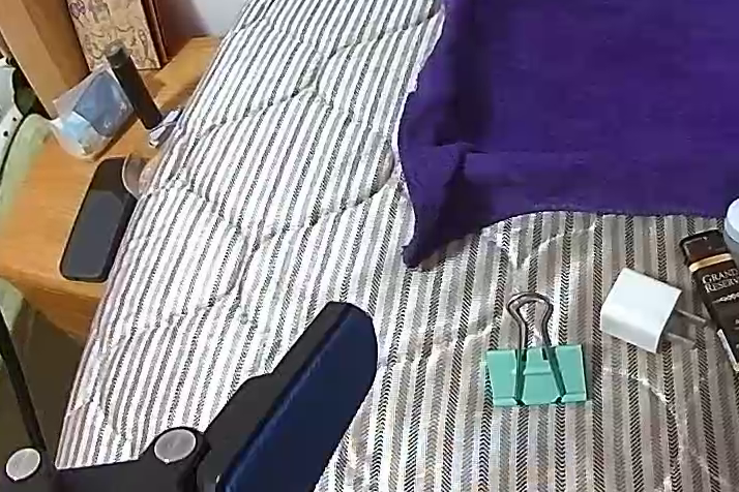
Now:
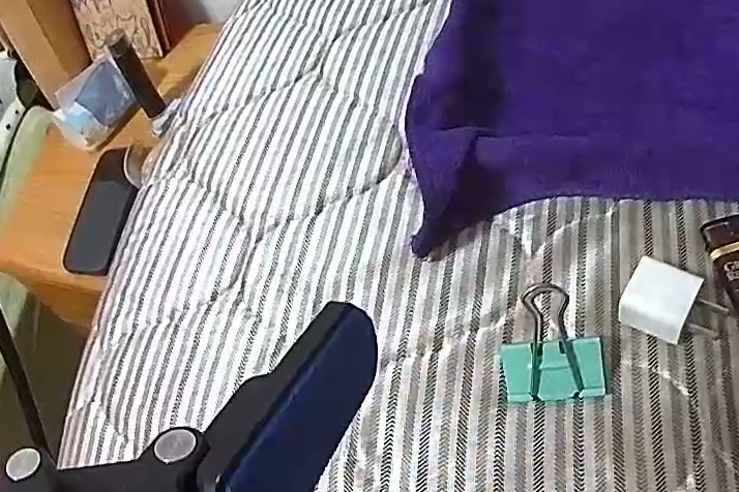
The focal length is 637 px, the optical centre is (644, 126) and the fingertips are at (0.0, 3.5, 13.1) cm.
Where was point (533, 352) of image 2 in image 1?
[518, 359]
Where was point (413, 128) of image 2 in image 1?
[406, 144]
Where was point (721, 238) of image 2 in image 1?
[699, 252]
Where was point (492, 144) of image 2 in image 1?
[480, 160]
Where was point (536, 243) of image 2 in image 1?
[522, 255]
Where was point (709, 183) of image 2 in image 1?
[693, 199]
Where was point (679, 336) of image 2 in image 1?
[658, 345]
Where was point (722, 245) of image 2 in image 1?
[700, 259]
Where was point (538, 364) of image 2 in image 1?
[522, 370]
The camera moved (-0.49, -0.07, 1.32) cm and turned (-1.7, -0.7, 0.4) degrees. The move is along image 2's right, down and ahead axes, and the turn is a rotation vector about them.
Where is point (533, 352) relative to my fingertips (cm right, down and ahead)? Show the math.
In image 1: (518, 359)
Lens distortion: too large to triangulate
Estimated depth ~ 24.3 cm
Right of the camera ~ -4.5 cm
Down from the camera ~ 9.1 cm
From the fingertips = (right, down, depth) - fingertips = (-4.5, 9.1, 24.3) - (0.0, 3.5, 13.1) = (-4.5, 5.6, 11.2) cm
If I closed now, would that point be between the fingertips? no
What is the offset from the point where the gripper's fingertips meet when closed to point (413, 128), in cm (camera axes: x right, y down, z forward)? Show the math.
In image 1: (406, 144)
Lens distortion: small
With the camera's turn undone = (406, 144) rotated by (1.7, 0.7, -0.4) degrees = (415, 127)
Parallax in x = 415 - 413 = 2 px, too small to triangulate
Estimated depth ~ 28.2 cm
Right of the camera ~ -10.7 cm
Down from the camera ~ 0.1 cm
From the fingertips = (right, down, depth) - fingertips = (-10.7, 0.1, 28.2) - (0.0, 3.5, 13.1) = (-10.7, -3.4, 15.1) cm
If I closed now, would that point be between the fingertips? no
